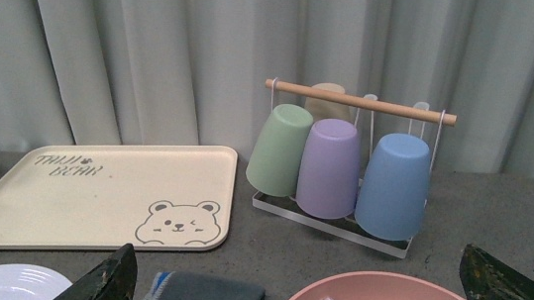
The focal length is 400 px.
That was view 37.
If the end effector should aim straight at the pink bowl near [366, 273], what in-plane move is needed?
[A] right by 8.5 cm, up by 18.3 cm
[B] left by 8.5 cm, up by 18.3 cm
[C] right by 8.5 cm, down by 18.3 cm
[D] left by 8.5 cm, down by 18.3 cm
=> [C]
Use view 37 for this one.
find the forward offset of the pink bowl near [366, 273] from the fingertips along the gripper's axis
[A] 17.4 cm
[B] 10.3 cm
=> [A]
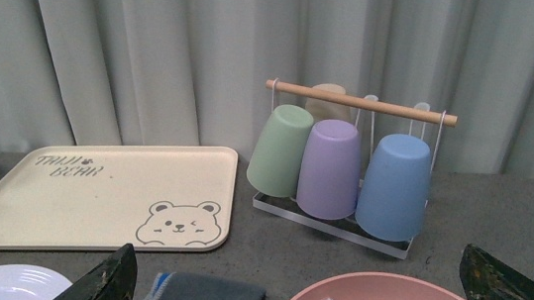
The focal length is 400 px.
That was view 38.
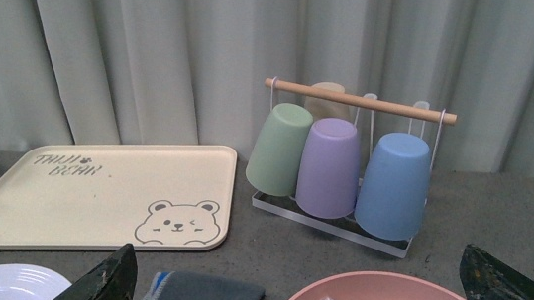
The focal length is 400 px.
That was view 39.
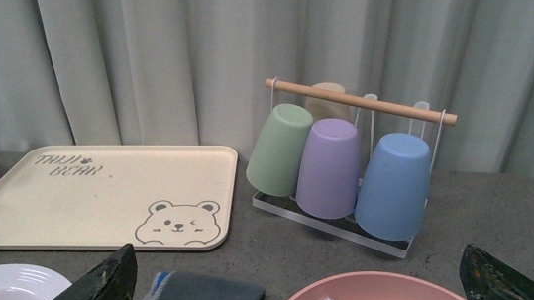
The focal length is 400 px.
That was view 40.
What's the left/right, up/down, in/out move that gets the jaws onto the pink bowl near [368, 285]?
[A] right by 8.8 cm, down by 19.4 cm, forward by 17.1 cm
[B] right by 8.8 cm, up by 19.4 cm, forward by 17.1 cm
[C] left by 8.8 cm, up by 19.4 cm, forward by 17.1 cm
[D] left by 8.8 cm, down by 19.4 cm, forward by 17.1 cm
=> [A]
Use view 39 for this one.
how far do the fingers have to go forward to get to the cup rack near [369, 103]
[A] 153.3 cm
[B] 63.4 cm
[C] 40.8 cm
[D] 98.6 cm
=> [C]
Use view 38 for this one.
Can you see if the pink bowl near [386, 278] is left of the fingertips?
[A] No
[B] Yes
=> [A]
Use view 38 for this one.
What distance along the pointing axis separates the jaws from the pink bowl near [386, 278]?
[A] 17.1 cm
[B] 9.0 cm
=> [A]
